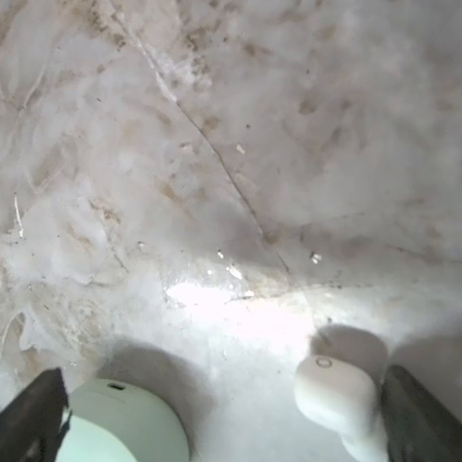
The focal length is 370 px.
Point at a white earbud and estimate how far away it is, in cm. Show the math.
Position in the image: (336, 392)
Edge pixels: (328, 429), (371, 379)
Size in the image = √((371 - 328)² + (429 - 379)²) = 66 px
True size ≈ 1.6 cm
Distance = focal length × true size / size in the image = 370 × 1.6 / 66 = 9.0 cm
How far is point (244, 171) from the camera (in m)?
0.108
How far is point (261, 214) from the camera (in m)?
0.108
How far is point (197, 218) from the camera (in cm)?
12.0
